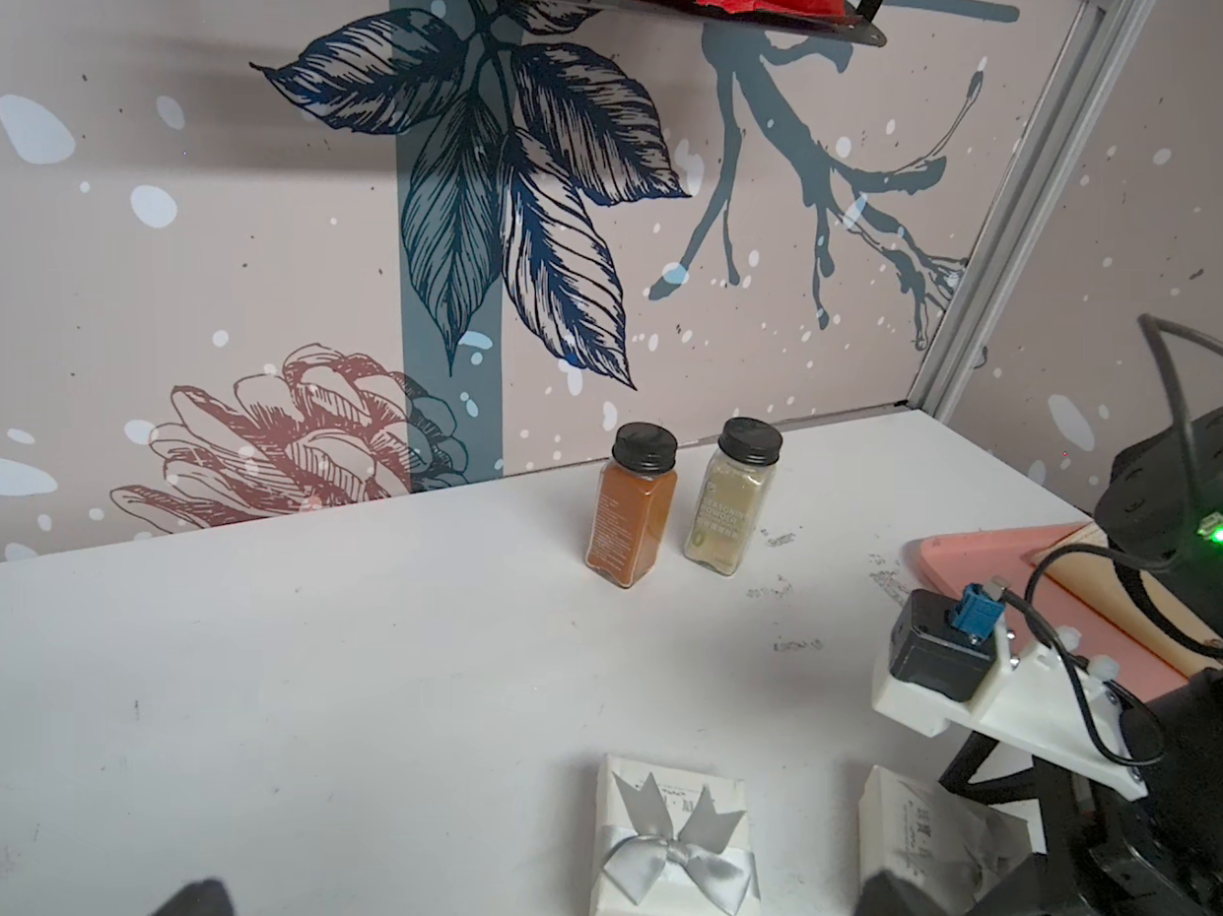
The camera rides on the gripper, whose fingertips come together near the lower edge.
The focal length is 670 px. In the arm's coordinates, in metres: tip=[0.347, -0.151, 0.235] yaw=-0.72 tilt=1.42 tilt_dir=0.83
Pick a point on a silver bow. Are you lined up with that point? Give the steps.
Silver bow: pixel (655, 844)
Going straight down, the gripper lands: below the picture
Error right in the picture ~ 0.070 m
Error up in the picture ~ 0.119 m
Picture right, in the arm's axes = (cos(yaw), sin(yaw)) = (cos(-0.72), sin(-0.72)) = (0.752, -0.659)
Picture up, in the arm's axes = (-sin(yaw), cos(yaw)) = (0.659, 0.752)
Move = error right * picture right + error up * picture up = 0.070 * (0.752, -0.659) + 0.119 * (0.659, 0.752) = (0.131, 0.043) m
Goal = tip + move = (0.347, -0.151) + (0.131, 0.043) = (0.478, -0.108) m
Distance to move = sqrt(0.131**2 + 0.043**2) = 0.138 m
Lined up (within 0.02 m)? 0.138 >= 0.02, so no
